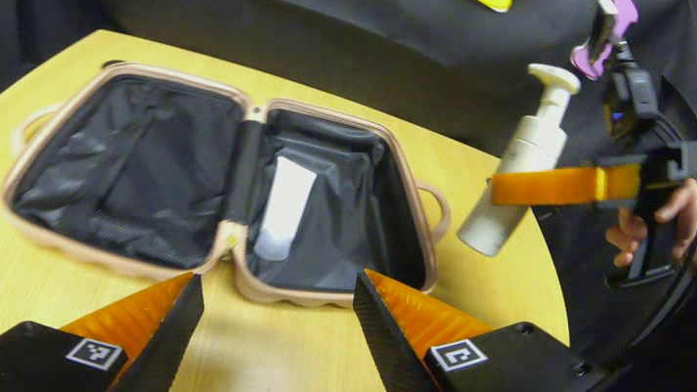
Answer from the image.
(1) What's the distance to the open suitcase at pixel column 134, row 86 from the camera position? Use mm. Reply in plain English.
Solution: Seen from the camera, the open suitcase at pixel column 134, row 86 lies at a depth of 312 mm.
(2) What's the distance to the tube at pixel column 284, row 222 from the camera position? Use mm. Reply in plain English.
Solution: Seen from the camera, the tube at pixel column 284, row 222 lies at a depth of 338 mm.
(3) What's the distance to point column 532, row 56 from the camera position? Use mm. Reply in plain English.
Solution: Seen from the camera, point column 532, row 56 lies at a depth of 522 mm.
